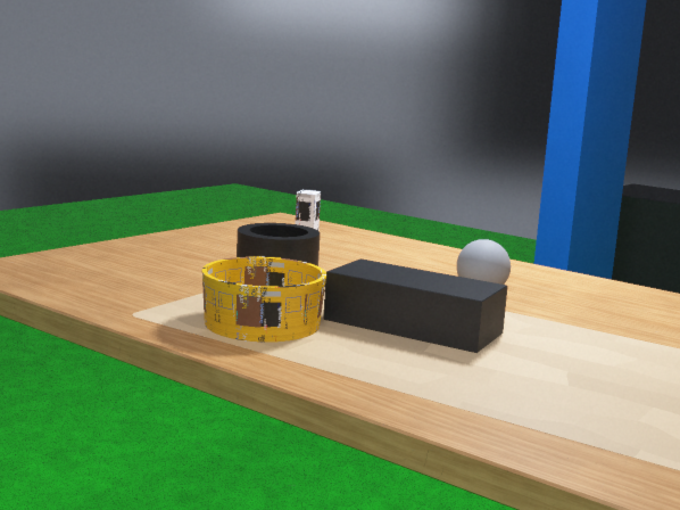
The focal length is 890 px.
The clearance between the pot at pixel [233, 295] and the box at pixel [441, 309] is 0.4 cm.
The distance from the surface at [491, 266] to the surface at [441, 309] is 20.0 cm.
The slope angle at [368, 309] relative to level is 90°.
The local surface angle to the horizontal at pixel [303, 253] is 90°.
